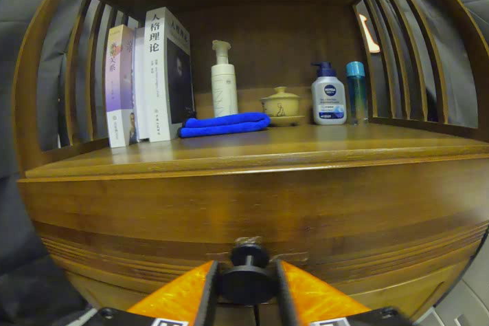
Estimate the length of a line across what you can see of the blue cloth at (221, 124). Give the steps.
Real size ≈ 13.3 cm
Edge pixels: (180, 129), (269, 120)
Size in pixels = √((269 - 180)² + (129 - 120)²) = 89 px
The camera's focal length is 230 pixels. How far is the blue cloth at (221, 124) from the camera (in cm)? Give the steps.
Depth = focal length · real size / size in pixels = 230 · 13.3 / 89 = 34.4 cm
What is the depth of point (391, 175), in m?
0.12
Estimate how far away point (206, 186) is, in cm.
13.1
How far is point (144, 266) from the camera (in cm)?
15.1
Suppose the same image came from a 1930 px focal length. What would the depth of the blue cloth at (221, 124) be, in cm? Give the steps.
Depth = focal length · real size / size in pixels = 1930 · 13.3 / 89 = 288.4 cm
